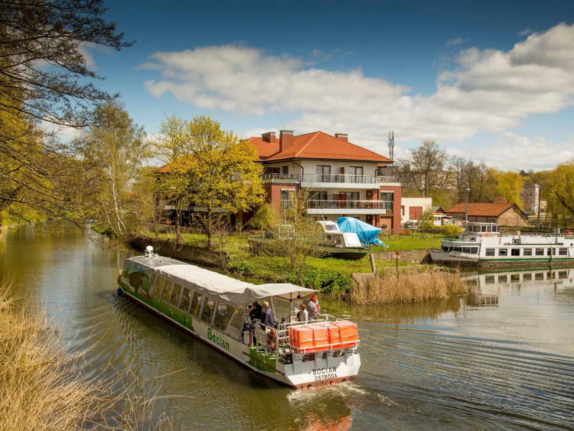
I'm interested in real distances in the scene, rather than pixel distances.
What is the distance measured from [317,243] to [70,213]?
14.7 metres

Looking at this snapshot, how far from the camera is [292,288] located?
52.6 ft

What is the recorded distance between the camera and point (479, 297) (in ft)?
93.4

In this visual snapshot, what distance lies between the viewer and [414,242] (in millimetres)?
46368

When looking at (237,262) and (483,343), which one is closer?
(483,343)

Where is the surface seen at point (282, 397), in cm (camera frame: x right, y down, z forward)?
(-13, 508, 1336)

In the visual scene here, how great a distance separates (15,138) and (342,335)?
1130 centimetres

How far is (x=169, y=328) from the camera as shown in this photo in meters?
20.4

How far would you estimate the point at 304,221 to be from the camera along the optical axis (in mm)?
26914

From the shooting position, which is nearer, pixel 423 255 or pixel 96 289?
pixel 96 289

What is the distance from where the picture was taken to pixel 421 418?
11844 millimetres

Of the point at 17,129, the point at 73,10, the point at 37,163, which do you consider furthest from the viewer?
the point at 17,129

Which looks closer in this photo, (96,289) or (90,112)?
(90,112)

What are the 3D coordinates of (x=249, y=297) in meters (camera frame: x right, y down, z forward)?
(-1.23, 2.67, 15.48)

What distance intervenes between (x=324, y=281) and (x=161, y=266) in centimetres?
905

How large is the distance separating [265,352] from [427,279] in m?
14.3

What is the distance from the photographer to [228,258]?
34.3 meters

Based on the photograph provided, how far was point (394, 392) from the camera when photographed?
1331 cm

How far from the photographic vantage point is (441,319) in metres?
22.0

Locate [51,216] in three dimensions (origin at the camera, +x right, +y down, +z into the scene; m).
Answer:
(-7.13, 0.02, 14.40)

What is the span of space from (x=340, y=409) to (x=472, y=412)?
335cm

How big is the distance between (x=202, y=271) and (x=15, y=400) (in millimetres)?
12793

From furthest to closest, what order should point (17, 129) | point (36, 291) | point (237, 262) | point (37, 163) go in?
point (237, 262) → point (36, 291) → point (17, 129) → point (37, 163)
